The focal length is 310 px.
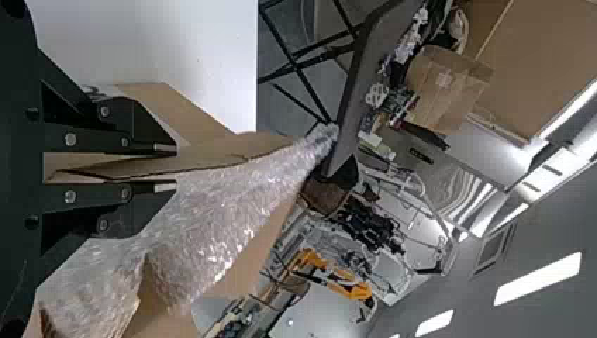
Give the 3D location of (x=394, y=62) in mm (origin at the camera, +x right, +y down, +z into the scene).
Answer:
(359, -394, 1135)

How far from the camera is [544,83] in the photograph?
102.85 inches

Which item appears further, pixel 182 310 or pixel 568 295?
pixel 568 295

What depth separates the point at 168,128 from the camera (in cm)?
22.9

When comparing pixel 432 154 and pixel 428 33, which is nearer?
pixel 428 33

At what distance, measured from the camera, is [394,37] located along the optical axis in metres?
1.017

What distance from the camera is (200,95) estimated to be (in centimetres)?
35.7

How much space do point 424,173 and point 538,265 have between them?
1721 mm

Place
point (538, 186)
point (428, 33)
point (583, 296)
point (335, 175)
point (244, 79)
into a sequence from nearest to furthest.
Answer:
point (244, 79), point (428, 33), point (335, 175), point (583, 296), point (538, 186)

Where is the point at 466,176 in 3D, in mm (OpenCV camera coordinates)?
(2327, 124, 4204)

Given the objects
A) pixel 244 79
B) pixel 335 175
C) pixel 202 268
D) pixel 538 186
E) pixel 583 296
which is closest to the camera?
pixel 202 268

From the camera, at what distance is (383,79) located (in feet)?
3.794

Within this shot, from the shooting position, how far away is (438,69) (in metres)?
1.369

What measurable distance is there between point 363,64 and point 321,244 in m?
4.685

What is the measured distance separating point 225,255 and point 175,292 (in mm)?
80

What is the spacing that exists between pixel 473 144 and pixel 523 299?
2.294m

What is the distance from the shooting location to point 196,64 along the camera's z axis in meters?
0.330

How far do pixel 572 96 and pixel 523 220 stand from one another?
8.493 feet

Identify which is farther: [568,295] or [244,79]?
[568,295]

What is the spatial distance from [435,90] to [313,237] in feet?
14.437

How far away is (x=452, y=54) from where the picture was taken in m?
1.397

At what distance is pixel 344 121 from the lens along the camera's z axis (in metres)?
1.139

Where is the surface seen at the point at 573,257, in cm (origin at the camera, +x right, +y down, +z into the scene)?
(264.2, 85.9, 290.4)
